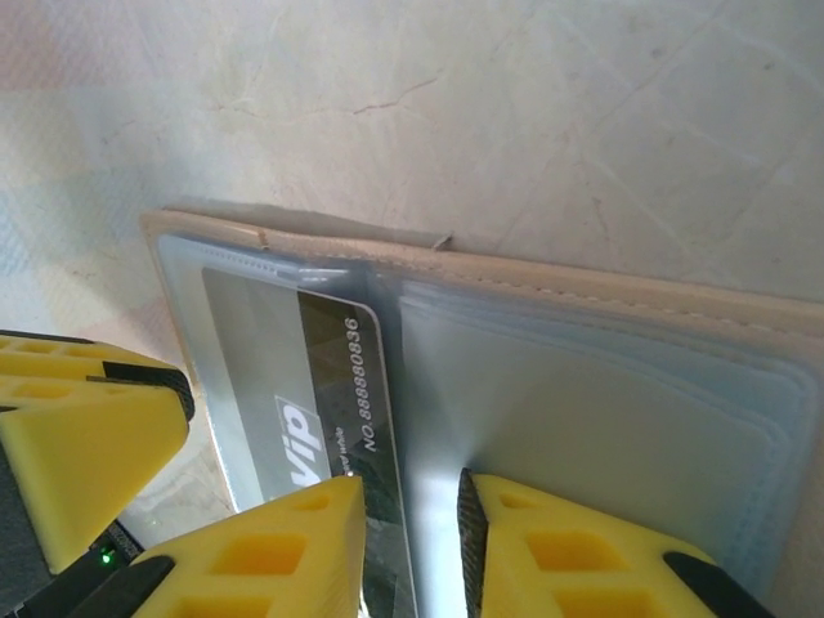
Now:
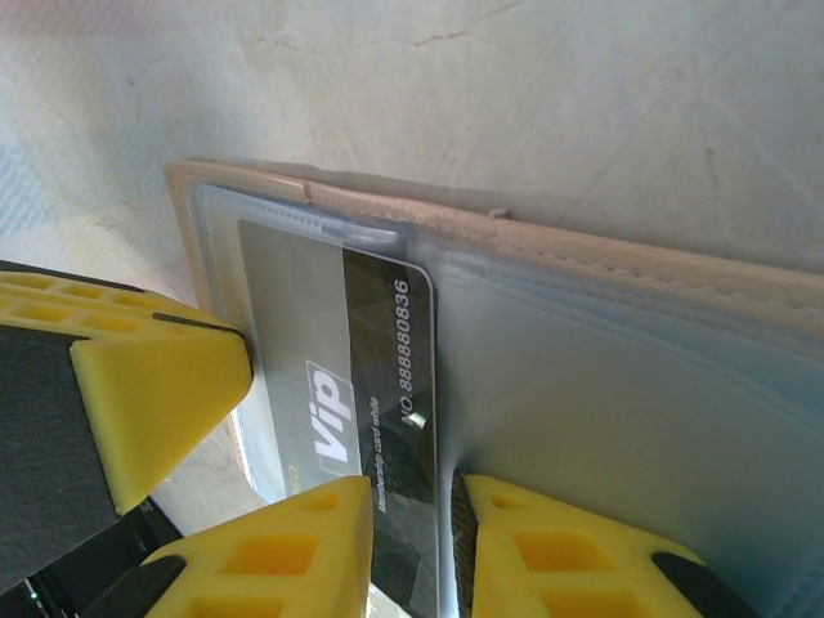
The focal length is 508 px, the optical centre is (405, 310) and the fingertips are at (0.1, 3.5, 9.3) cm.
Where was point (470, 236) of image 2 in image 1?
[418, 268]
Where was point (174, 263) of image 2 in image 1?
[150, 305]
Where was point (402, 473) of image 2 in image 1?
[371, 497]
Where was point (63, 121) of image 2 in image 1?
[39, 175]
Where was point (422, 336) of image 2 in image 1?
[375, 368]
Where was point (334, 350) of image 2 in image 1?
[299, 385]
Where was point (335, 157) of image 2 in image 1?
[292, 208]
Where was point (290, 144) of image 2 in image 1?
[252, 197]
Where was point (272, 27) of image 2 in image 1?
[231, 96]
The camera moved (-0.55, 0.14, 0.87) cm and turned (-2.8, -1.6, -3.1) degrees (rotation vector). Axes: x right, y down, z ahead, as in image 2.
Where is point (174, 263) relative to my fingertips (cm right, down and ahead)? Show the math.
In image 1: (150, 305)
Lens distortion: small
Corrected for the turn = (150, 305) rotated by (2.8, 1.6, 3.1) degrees = (168, 267)
Disparity in x = 168 - 174 = -6 px, too small to triangulate
Depth by eye ~ 16.1 cm
Right of the camera = (x - centre x) * depth / focal length = (174 - 405) * 16.1 / 508 = -7.3 cm
Down from the camera = (y - centre y) * depth / focal length = (263 - 310) * 16.1 / 508 = -1.5 cm
From the fingertips = (right, down, depth) - fingertips = (-7.3, -1.5, 16.1) - (0.1, 3.5, 9.3) = (-7.4, -5.0, 6.8) cm
Would closing now pinch that exact spot? no
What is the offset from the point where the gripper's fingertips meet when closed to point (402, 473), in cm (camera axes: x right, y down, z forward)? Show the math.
In image 1: (371, 497)
Lens distortion: small
Corrected for the turn = (371, 497) rotated by (2.8, 1.6, 3.1) degrees = (376, 467)
Disparity in x = 376 - 402 = -26 px
Pixels from centre = 376 - 405 = -29 px
Depth = (focal length * move right - pixels from centre * move ahead) / disparity = (508 * (-0.55) - (-29) * 0.87) / (-26) = (-279.4 - (-25.23)) / (-26) = -254.17 / (-26) = 9.8 cm
Right of the camera = (x - centre x) * depth / focal length = (402 - 405) * 9.8 / 508 = -0.1 cm
Down from the camera = (y - centre y) * depth / focal length = (473 - 310) * 9.8 / 508 = 3.1 cm
From the fingertips = (right, down, depth) - fingertips = (-0.1, 3.1, 9.8) - (0.1, 3.5, 9.3) = (-0.2, -0.4, 0.5) cm
Would closing now pinch that exact spot? maybe
